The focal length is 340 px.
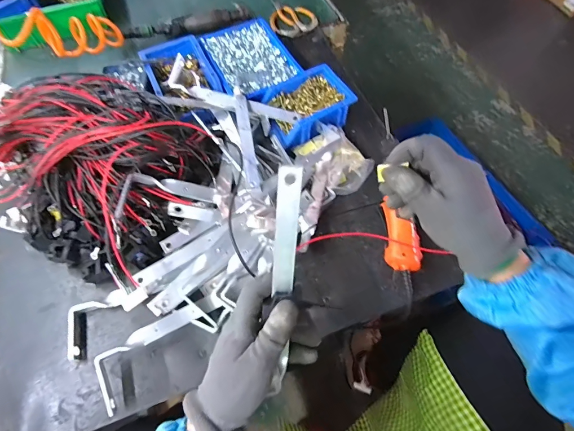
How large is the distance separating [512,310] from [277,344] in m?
0.211

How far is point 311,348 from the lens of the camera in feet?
1.160

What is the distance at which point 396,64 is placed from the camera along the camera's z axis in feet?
6.312

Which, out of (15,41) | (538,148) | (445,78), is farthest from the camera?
(445,78)

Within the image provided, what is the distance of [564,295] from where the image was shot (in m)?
0.293

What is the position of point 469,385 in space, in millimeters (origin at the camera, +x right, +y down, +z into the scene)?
(439, 408, 865)

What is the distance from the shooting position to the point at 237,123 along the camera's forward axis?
56.7cm

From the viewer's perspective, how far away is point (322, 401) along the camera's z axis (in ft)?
3.686

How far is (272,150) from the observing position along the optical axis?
0.606 m

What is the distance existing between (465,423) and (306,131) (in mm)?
479

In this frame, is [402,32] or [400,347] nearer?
[400,347]

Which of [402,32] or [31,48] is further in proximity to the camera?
[402,32]

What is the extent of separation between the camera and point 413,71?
6.162ft

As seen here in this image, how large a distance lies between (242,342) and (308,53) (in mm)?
662

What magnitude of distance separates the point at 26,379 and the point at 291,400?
0.821m

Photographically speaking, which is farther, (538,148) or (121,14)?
(538,148)

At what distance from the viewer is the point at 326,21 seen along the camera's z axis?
79.1cm

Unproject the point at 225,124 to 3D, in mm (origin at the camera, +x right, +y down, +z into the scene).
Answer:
(-111, -164, 610)

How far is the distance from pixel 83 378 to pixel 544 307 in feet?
1.712

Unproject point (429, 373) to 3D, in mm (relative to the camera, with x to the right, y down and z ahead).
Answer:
(212, 235, 531)

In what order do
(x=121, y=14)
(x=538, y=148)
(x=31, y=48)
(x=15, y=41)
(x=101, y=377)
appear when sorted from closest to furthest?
1. (x=101, y=377)
2. (x=15, y=41)
3. (x=31, y=48)
4. (x=121, y=14)
5. (x=538, y=148)

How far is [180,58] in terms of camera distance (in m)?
0.613

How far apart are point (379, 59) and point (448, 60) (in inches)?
14.44
